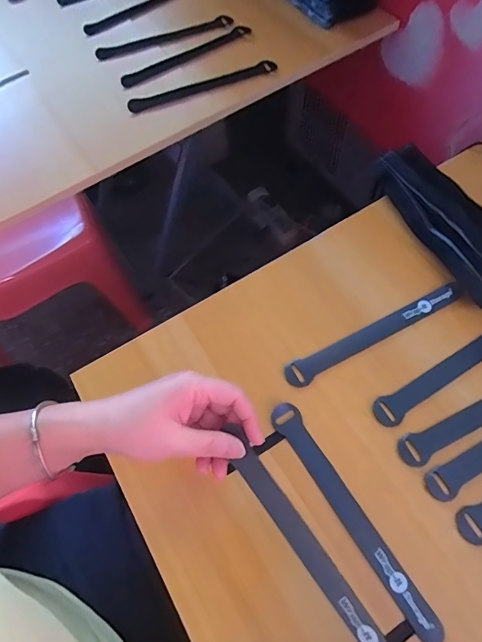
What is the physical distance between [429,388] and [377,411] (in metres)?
0.06

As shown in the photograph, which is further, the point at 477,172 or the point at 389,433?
the point at 477,172

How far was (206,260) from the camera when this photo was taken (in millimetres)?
928

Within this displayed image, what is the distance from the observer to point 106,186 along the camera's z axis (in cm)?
105.2

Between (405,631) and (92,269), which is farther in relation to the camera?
(92,269)

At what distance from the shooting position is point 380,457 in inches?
13.64

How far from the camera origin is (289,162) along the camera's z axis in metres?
1.10

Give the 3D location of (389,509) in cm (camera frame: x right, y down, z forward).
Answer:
(12.0, 15.3, 32.8)

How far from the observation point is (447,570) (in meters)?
0.31

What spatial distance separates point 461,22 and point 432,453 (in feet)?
1.92

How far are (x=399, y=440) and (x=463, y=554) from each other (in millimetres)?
93

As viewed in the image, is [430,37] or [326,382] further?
[430,37]

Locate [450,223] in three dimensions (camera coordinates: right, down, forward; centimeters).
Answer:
(21.8, -10.1, 42.1)

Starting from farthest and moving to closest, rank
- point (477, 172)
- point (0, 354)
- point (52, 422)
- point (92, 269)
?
point (0, 354), point (92, 269), point (477, 172), point (52, 422)

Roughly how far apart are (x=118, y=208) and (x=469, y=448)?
39.99 inches

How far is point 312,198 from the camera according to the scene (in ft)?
3.75

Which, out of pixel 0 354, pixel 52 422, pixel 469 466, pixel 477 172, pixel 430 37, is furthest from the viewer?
pixel 0 354

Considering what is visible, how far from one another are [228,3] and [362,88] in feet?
1.54

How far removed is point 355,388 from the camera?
371 mm

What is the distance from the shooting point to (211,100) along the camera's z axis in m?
0.52

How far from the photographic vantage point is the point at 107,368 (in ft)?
1.32

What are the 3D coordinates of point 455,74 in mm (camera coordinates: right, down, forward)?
(319, -368, 601)

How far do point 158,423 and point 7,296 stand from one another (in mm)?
532
